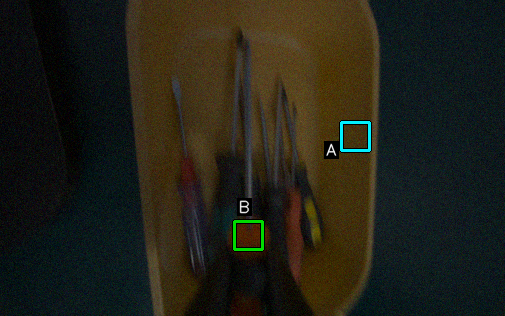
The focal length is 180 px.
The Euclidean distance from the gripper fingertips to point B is 0.022 metres.
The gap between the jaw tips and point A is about 0.114 metres.
